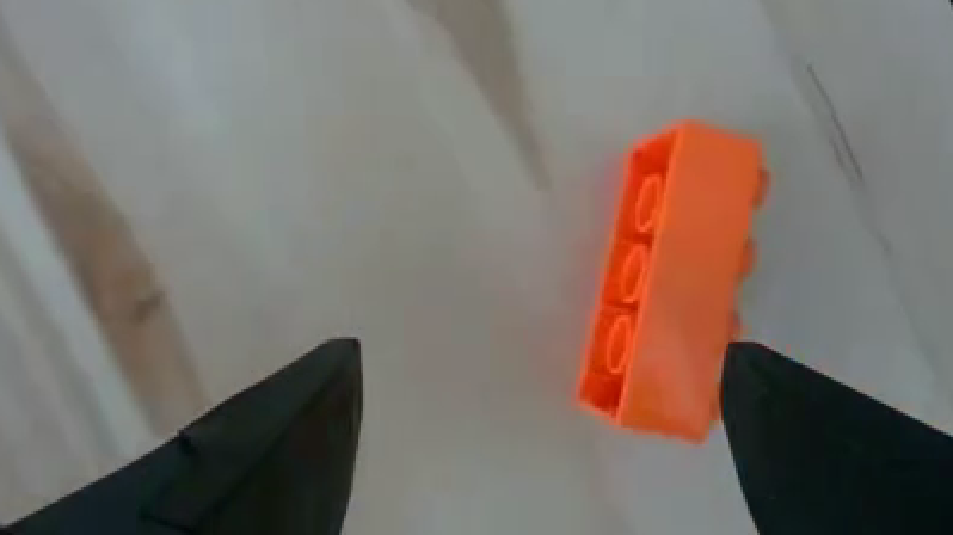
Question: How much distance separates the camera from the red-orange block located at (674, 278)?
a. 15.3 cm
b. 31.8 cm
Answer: a.

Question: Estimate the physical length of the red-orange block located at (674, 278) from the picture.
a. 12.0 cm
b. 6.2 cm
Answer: b.

